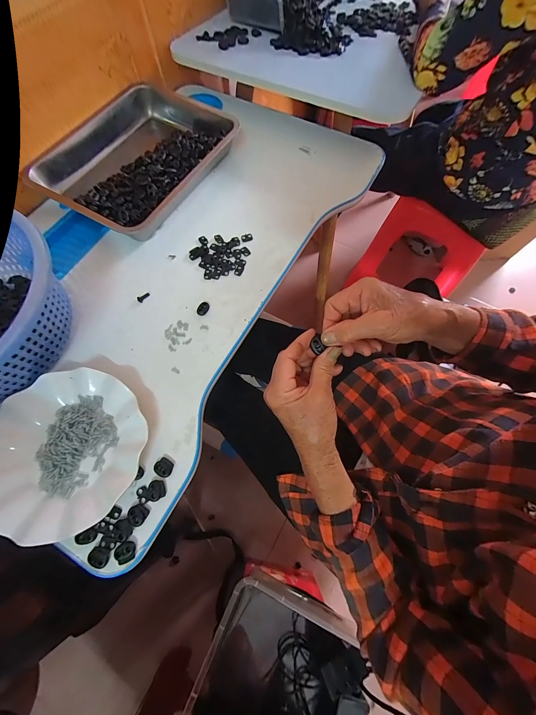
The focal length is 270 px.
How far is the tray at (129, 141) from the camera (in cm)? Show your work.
Edge pixels: (23, 177), (237, 122)
True size: about 39.0 cm
Size in pixels = sqrt((237 - 23)^2 + (177 - 122)^2) = 221 px
Distance = focal length * true size / size in pixels = 270 * 39.0 / 221 = 47.6 cm
